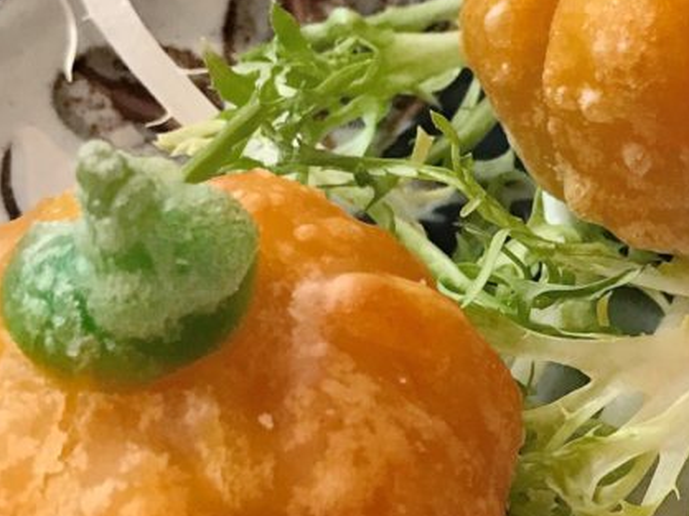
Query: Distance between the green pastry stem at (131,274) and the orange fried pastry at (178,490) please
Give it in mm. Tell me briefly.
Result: The distance is about 17 mm.
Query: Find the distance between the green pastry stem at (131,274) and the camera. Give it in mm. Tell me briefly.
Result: The green pastry stem at (131,274) sits about 194 mm away.
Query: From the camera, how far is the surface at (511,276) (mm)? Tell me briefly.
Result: Around 250 mm.
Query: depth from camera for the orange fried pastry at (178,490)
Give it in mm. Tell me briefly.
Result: The camera is 198 mm from the orange fried pastry at (178,490).
